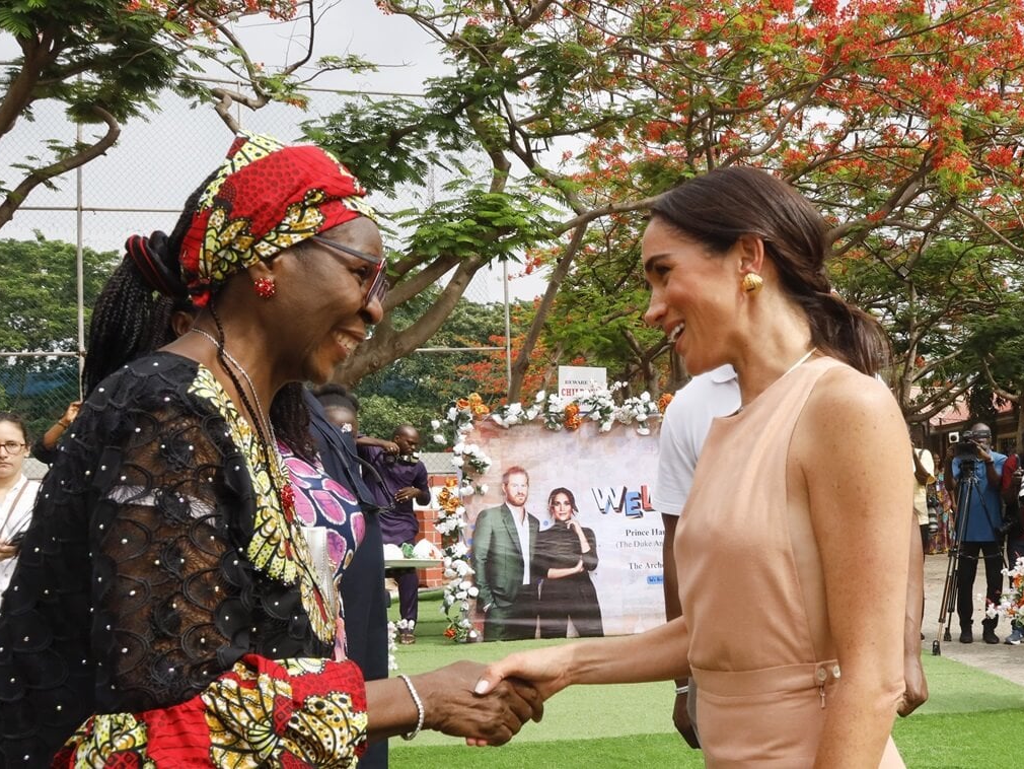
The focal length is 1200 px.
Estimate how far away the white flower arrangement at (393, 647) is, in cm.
939.8
